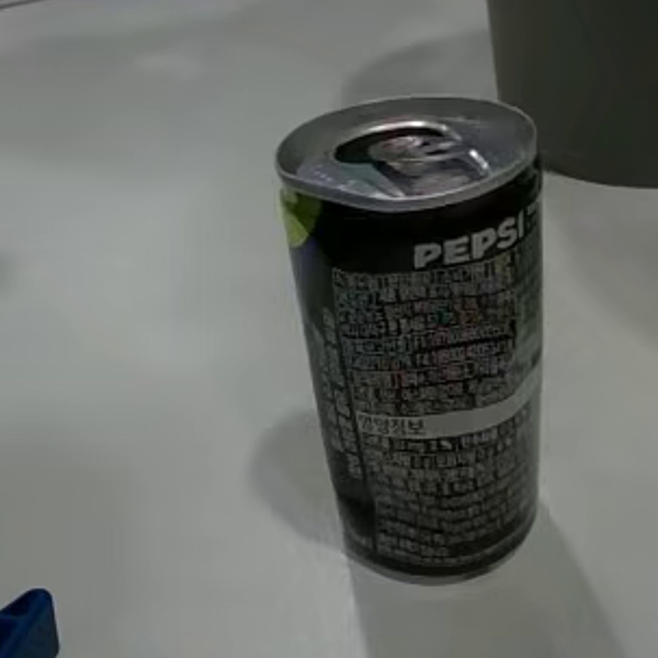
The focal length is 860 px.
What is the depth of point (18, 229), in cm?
39.3
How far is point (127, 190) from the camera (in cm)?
41.9
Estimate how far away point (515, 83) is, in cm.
38.5
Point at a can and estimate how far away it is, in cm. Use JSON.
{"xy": [418, 263], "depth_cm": 15.5}
